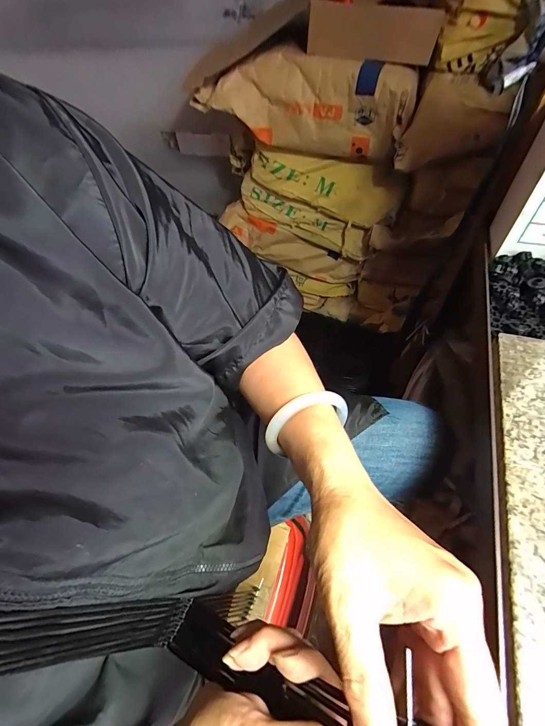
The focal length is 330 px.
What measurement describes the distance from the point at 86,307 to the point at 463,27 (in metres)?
1.00

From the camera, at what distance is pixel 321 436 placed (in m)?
0.22

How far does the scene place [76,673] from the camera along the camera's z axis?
20.0cm

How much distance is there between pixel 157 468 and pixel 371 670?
0.484 feet

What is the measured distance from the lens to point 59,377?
15.6 cm

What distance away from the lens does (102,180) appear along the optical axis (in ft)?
0.54

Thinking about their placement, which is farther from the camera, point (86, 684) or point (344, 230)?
point (344, 230)

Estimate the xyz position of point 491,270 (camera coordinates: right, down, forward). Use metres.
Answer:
(0.280, -0.118, 0.417)

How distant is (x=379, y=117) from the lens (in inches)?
29.16

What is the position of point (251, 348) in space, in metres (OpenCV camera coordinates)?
(-0.018, -0.012, 0.272)

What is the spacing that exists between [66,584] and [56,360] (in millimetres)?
117

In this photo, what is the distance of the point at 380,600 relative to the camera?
0.477 ft

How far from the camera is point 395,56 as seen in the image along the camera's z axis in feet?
2.33

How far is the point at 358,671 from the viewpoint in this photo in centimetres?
13.6

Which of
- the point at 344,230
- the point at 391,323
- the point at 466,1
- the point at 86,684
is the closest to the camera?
the point at 86,684

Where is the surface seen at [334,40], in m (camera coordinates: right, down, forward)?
(0.144, -0.749, 0.757)

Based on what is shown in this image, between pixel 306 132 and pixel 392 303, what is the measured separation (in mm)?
652

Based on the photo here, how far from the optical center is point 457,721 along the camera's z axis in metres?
0.13

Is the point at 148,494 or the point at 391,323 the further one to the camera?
the point at 391,323

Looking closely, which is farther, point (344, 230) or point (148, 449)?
point (344, 230)

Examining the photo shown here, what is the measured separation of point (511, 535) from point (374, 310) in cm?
109.6

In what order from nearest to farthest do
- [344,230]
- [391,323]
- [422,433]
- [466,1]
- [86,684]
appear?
[86,684], [422,433], [466,1], [344,230], [391,323]

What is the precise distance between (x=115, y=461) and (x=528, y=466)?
1.033 ft
